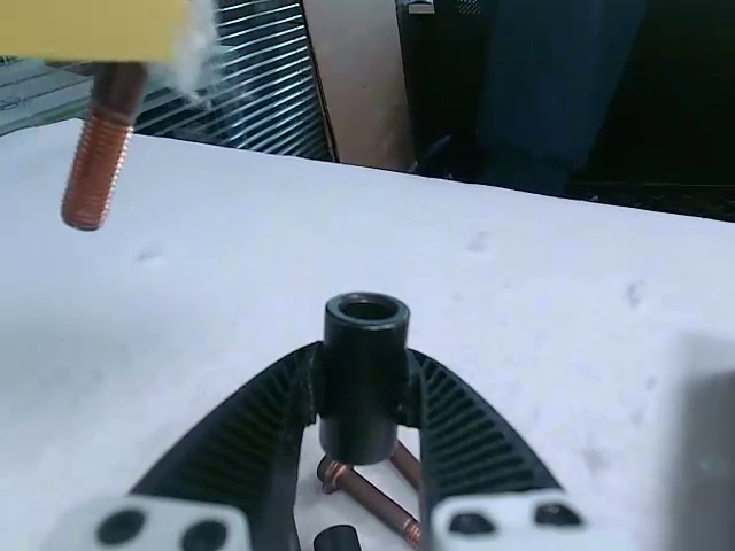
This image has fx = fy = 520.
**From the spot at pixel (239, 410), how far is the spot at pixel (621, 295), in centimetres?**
26.9cm

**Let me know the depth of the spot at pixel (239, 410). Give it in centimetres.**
10.3cm

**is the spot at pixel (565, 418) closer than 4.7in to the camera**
No

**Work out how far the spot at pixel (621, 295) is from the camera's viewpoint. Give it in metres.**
0.306m

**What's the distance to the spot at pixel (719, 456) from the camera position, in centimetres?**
21.4cm

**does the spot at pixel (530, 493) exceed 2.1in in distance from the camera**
Yes

